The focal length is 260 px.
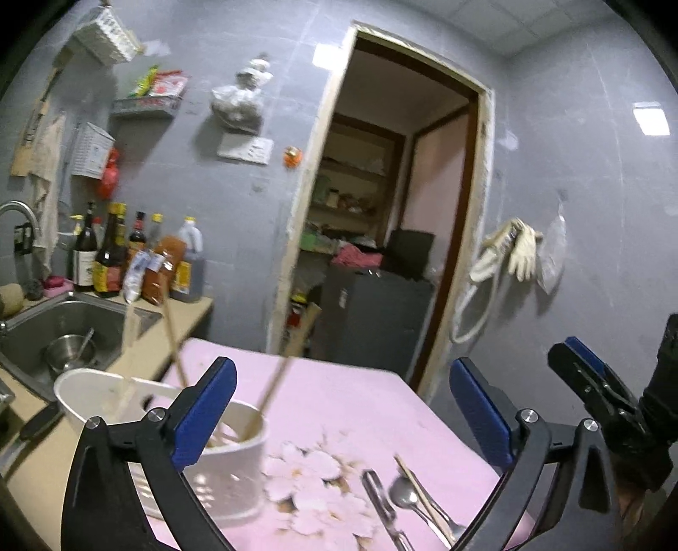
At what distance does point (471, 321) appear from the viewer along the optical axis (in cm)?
101.7

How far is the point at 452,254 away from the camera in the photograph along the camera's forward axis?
1.081 metres

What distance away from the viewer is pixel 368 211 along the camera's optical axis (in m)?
2.153

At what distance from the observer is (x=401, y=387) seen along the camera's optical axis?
0.519 meters

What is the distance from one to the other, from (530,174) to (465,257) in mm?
481

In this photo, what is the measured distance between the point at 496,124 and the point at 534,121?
0.206 meters

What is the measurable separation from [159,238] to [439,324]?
1156 millimetres

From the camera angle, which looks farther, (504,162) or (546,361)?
(504,162)

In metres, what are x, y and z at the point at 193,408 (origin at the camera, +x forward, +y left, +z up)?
(0.070, 0.050, -0.041)

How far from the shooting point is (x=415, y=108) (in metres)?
1.762

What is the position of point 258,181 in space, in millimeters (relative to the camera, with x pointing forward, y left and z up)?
(750, 261, 330)

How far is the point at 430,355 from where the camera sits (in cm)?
111.2

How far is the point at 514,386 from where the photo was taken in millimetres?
754

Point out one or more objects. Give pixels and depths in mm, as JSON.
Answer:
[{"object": "white holder", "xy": [229, 466], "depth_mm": 137}, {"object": "single chopstick", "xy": [424, 496], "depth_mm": 228}]

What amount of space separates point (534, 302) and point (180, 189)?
1.277 m

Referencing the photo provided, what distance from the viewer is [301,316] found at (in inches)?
71.66

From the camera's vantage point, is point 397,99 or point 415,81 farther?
point 397,99

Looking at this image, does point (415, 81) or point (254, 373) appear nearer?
point (254, 373)
